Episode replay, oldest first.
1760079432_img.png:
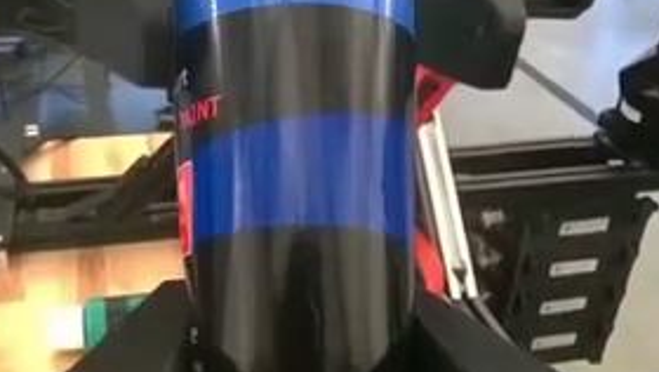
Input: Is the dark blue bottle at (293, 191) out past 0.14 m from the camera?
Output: Nope.
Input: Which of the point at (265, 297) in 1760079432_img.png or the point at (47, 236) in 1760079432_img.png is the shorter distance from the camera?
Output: point at (265, 297) in 1760079432_img.png
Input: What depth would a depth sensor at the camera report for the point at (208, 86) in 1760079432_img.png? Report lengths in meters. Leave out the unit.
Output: 0.091
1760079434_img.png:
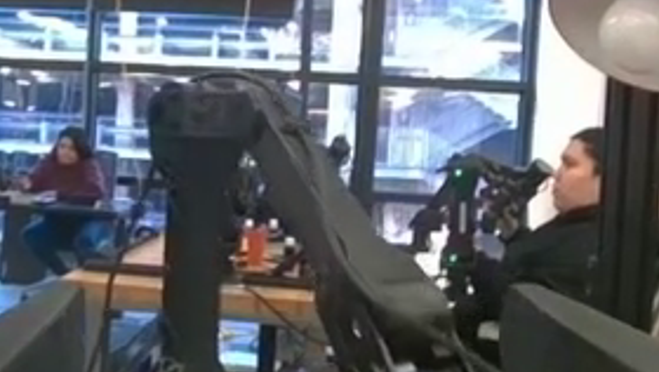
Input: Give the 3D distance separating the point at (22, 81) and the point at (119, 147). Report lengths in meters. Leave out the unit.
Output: 0.756
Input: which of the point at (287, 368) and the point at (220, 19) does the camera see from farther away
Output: point at (220, 19)
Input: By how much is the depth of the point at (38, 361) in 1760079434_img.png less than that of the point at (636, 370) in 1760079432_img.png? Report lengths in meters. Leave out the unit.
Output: 1.722
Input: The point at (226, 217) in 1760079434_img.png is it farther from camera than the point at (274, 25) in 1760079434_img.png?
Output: Nope.
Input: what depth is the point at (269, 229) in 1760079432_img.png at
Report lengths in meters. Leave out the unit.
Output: 0.086
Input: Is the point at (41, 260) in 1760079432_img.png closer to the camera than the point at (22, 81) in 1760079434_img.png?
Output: Yep.
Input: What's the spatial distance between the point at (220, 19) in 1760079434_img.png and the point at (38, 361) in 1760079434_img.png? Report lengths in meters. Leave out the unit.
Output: 4.737
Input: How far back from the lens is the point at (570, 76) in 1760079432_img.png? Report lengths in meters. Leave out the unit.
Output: 3.319
